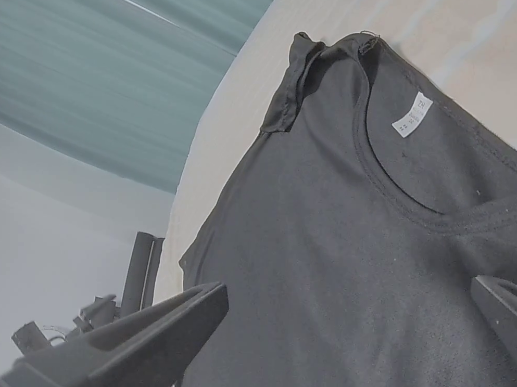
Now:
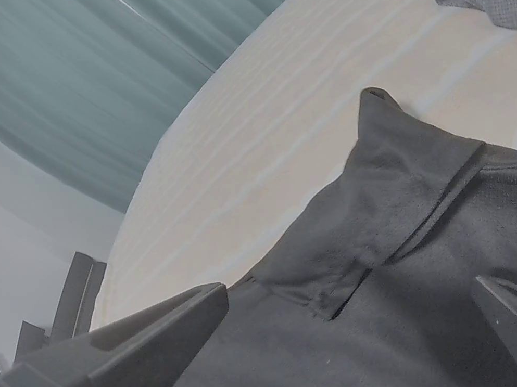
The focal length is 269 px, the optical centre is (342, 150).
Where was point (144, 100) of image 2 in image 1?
[181, 90]
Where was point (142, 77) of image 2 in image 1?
[176, 71]
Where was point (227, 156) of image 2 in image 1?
[247, 102]
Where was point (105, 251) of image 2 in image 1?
[163, 228]
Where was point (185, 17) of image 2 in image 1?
[204, 15]
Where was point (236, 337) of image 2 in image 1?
[247, 172]
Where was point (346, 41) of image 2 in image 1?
[306, 17]
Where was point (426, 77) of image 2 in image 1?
[327, 29]
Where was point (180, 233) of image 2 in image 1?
[222, 155]
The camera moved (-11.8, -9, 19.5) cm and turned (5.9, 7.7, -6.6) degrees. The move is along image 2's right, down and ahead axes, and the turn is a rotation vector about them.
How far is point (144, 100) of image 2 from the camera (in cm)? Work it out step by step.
Same point in image 1: (181, 90)
Lens distortion: too large to triangulate
Depth: about 135.2 cm
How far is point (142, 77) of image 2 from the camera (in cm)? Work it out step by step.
Same point in image 1: (176, 71)
Lens distortion: too large to triangulate
Depth: about 126.1 cm
